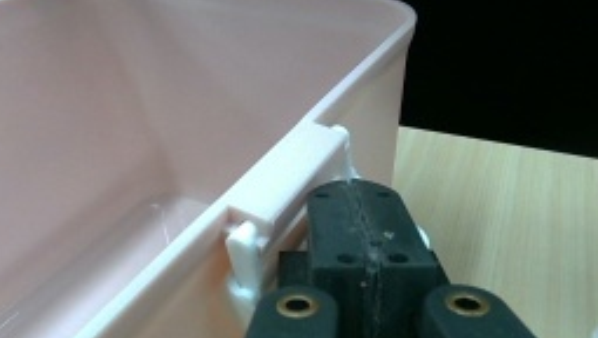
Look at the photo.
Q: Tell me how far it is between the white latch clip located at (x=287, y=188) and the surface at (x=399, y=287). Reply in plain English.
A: I'd say 2.4 cm.
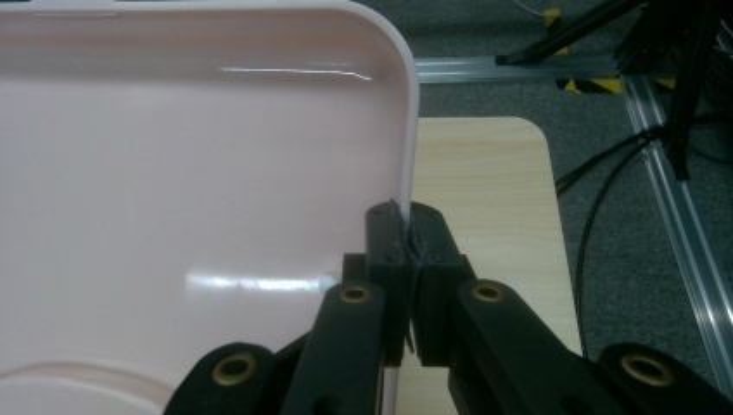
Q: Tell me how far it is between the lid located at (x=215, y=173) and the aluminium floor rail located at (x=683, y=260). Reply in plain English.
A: I'd say 102.4 cm.
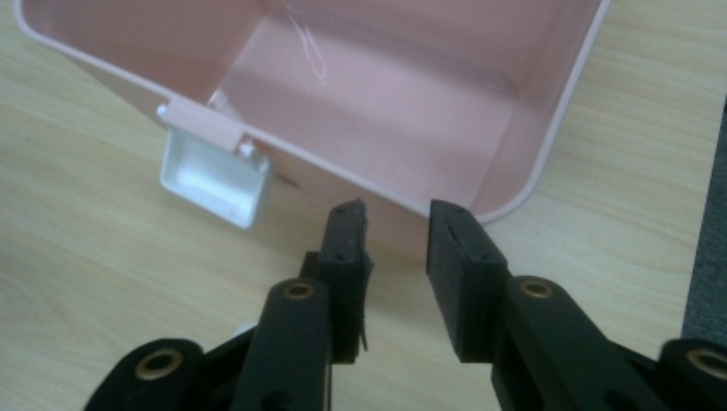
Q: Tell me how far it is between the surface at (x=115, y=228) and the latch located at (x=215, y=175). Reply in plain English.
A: I'd say 16.6 cm.
